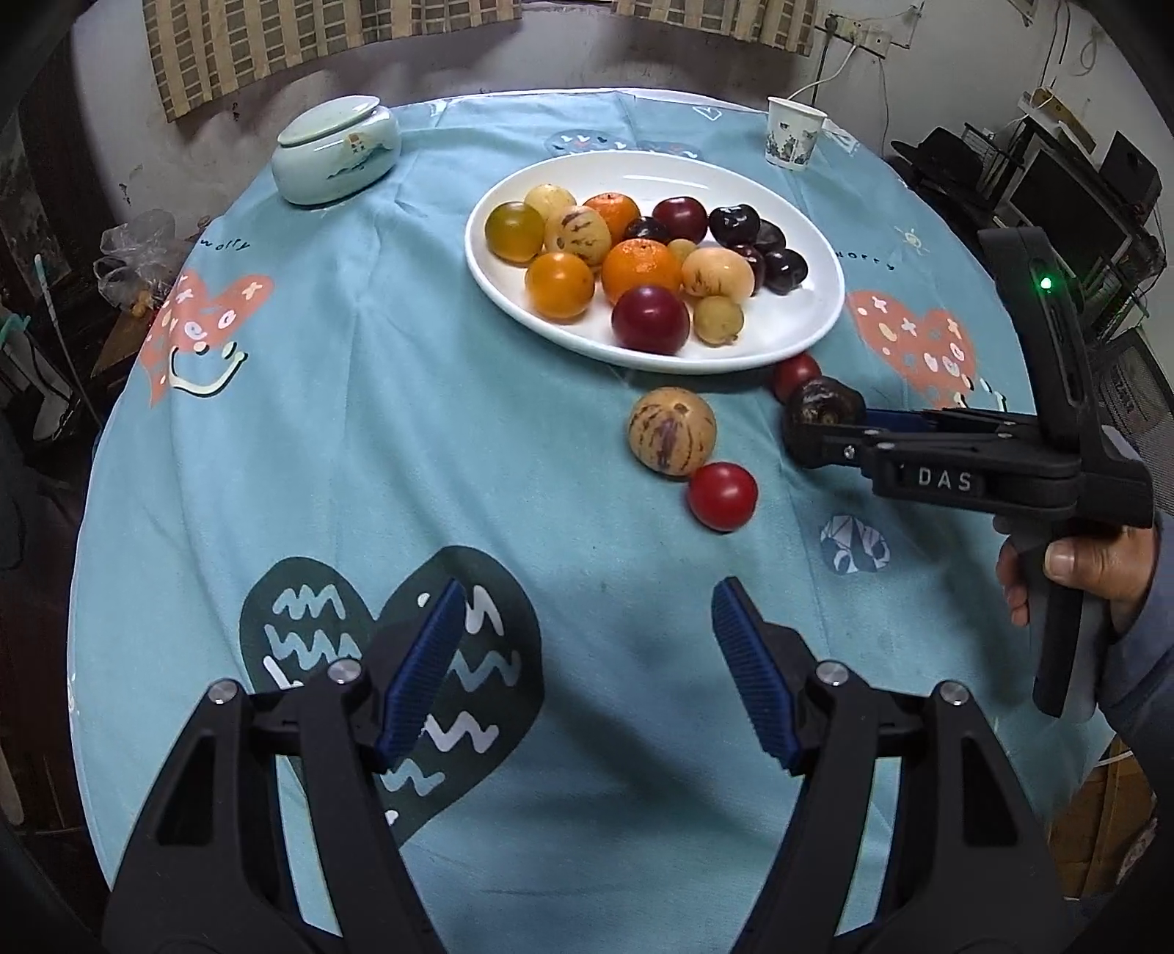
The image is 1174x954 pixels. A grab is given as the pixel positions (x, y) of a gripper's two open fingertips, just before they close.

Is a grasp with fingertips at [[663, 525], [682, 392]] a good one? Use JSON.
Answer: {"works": false, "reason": "blocked"}

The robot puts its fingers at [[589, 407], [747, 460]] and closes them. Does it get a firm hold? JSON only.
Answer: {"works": true}

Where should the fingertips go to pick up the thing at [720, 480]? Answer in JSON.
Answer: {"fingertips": [[606, 421], [766, 525]]}

